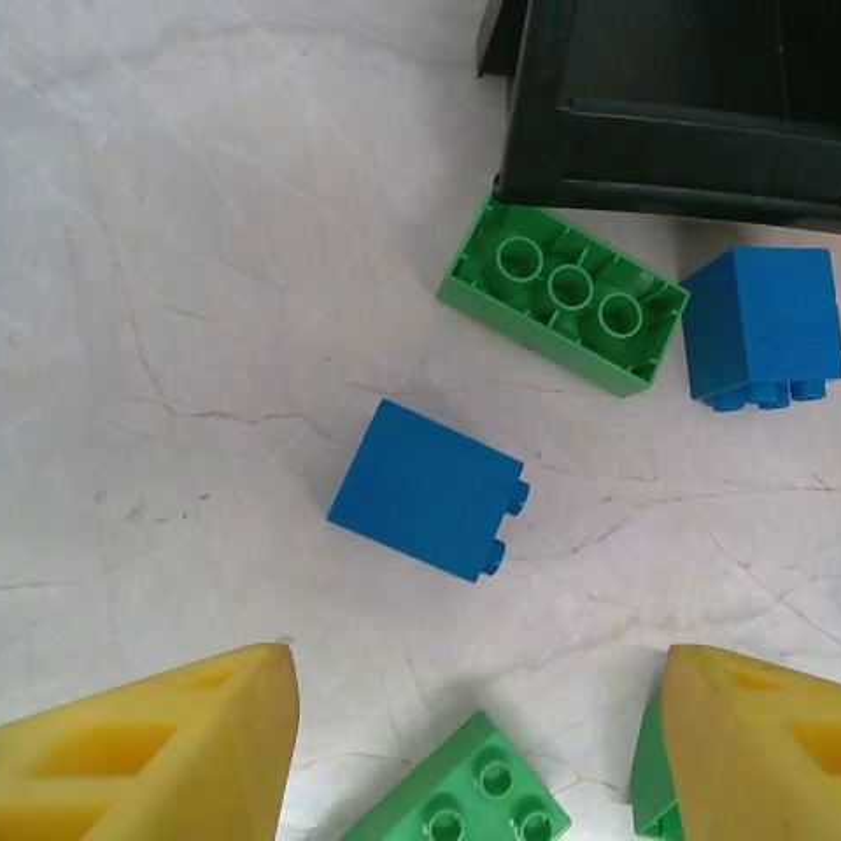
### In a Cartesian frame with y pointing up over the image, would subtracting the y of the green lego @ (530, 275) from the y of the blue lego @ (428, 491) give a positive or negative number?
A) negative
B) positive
A

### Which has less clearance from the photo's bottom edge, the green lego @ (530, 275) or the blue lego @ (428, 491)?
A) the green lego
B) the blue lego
B

